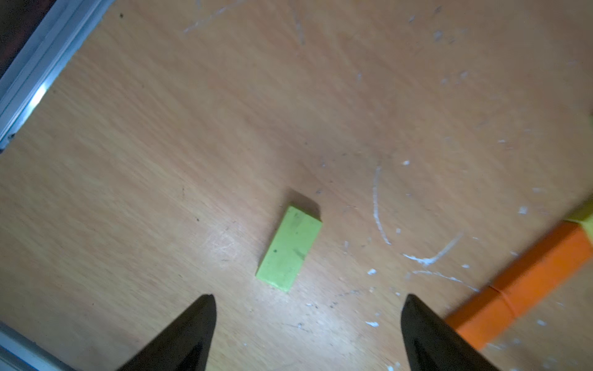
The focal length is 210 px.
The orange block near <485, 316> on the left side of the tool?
no
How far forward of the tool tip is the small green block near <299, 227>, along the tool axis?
7.2 centimetres more.
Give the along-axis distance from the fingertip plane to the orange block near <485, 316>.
The orange block near <485, 316>: 5.4 centimetres.
